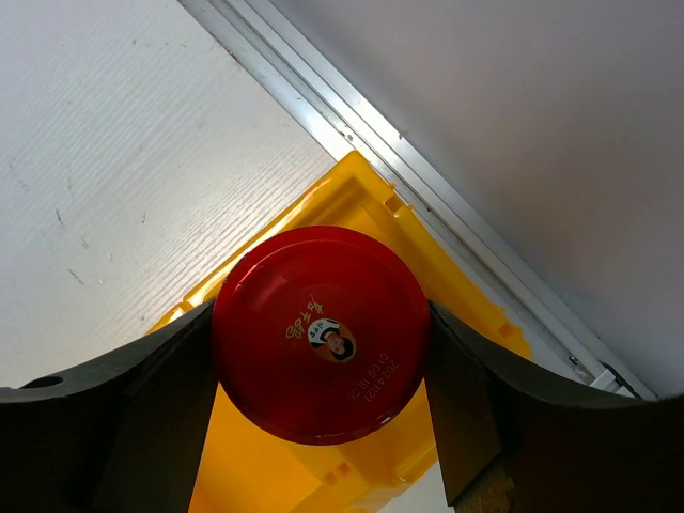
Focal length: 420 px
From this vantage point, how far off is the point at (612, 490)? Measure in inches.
approx. 2.0 in

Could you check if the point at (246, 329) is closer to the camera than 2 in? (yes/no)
no

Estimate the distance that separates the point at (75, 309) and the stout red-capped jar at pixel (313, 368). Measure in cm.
approx. 25.0 cm

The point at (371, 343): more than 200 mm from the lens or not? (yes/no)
no

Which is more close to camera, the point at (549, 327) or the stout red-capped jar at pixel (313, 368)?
the stout red-capped jar at pixel (313, 368)

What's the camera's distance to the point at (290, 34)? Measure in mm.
approx. 311 mm

